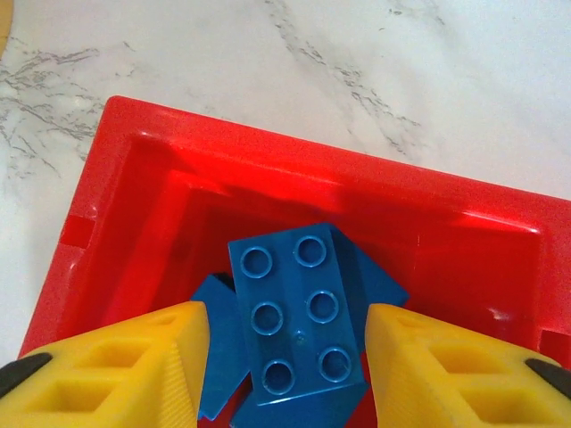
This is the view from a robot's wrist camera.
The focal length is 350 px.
[INFO] Vertical direction from the gripper axis to the blue lego at <227, 363> in wrist view: down
[INFO] the blue lego at <227, 363> sideways distance from gripper: left 0.8 in
[INFO] jaw tips to the blue lego at <227, 363> forward along the tool axis: 0.3 in
[INFO] the blue brick at <302, 348> distance from lens: 3.9 in
[INFO] gripper centering move for the blue brick at <302, 348>: right 0.2 in, down 0.4 in
